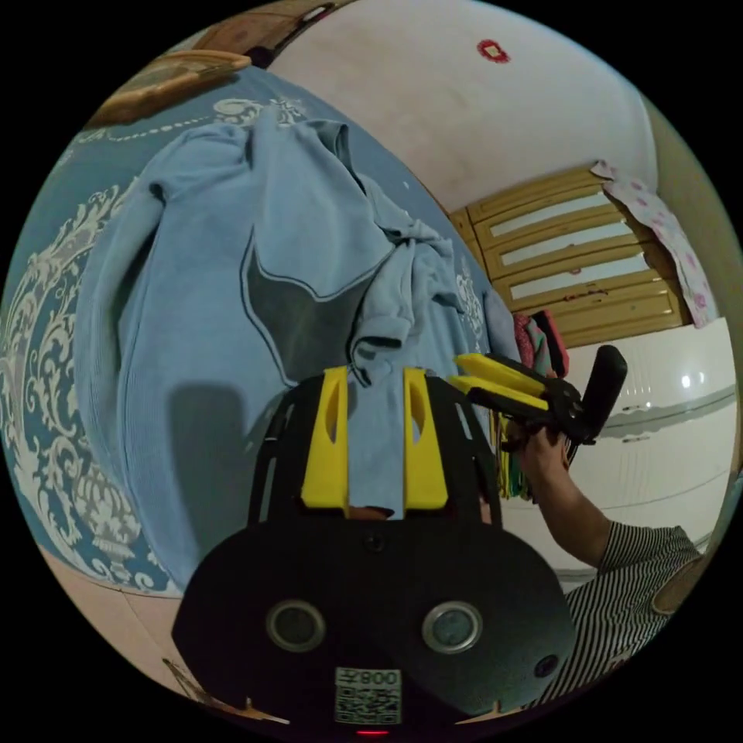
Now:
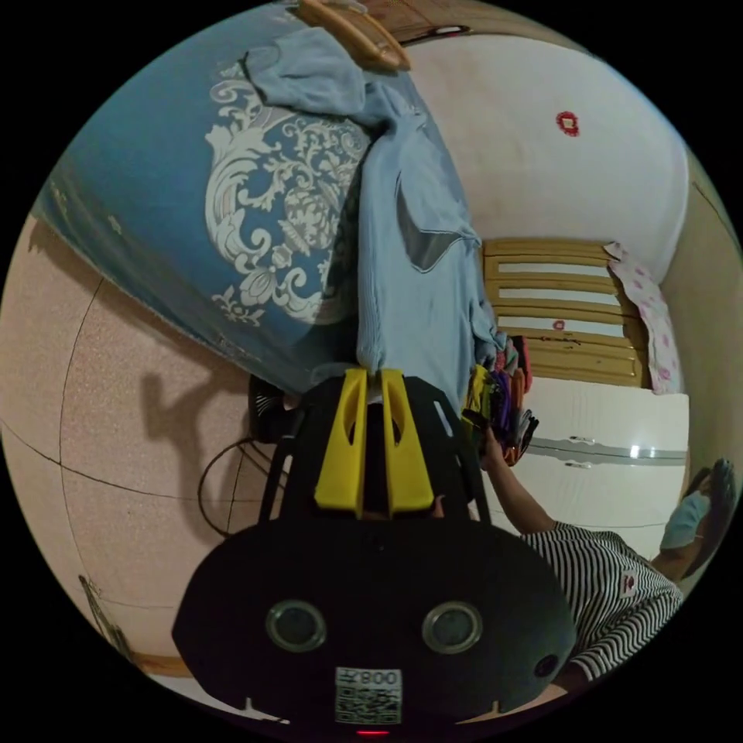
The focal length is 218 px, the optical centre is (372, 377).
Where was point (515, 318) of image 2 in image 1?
[529, 284]
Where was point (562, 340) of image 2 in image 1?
[587, 294]
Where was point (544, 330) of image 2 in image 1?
[564, 289]
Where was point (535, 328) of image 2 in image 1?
[555, 289]
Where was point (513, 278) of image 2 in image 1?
[511, 238]
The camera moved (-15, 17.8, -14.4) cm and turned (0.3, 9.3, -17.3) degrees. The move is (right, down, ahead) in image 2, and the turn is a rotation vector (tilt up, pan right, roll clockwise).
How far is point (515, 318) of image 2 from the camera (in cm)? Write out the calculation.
In image 1: (529, 284)
Lens distortion: too large to triangulate
Estimated depth ≈ 168.7 cm
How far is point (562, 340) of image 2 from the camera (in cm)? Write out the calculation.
In image 1: (587, 294)
Lens distortion: too large to triangulate
Estimated depth ≈ 140.3 cm
